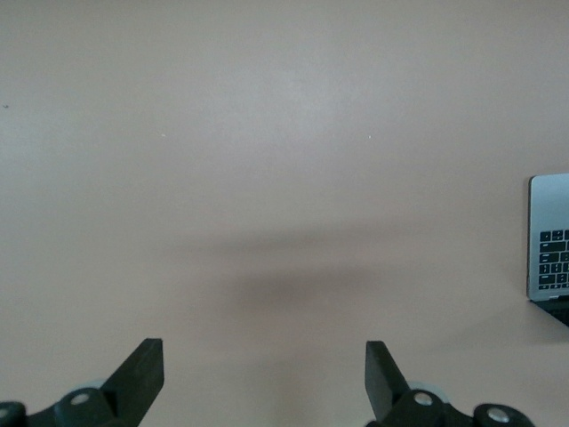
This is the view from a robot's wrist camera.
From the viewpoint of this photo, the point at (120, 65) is 534 mm away.
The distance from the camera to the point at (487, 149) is 540 mm.
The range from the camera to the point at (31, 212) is 577 mm.
